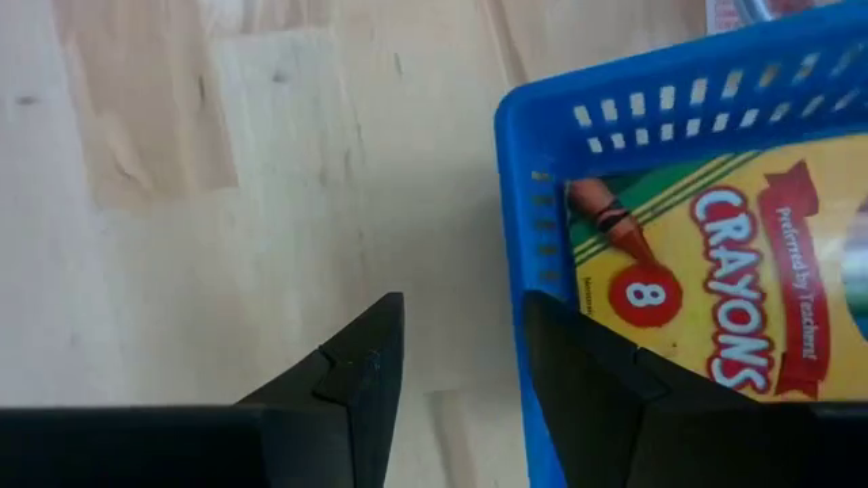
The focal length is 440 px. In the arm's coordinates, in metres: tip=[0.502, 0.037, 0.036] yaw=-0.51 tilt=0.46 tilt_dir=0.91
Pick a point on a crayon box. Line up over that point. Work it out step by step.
Crayon box: pixel (718, 305)
Spot straight below the gripper: (455, 309)
Gap right in the image ≈ 0.060 m
Gap up in the image ≈ 0.003 m
Image right, in the arm's axes = (cos(yaw), sin(yaw)) = (cos(-0.51), sin(-0.51)) = (0.873, -0.488)
Image up, in the arm's axes = (-sin(yaw), cos(yaw)) = (0.488, 0.873)
Move = gap right * image right + gap up * image up = 0.060 * (0.873, -0.488) + 0.003 * (0.488, 0.873) = (0.054, -0.027) m
New position = tip + move = (0.502, 0.037) + (0.054, -0.027) = (0.556, 0.010) m
Length of the move = sqrt(0.054^2 + (-0.027)^2) = 0.060 m
Lined up to begin with (within 0.02 m)? 0.060 >= 0.02, so no
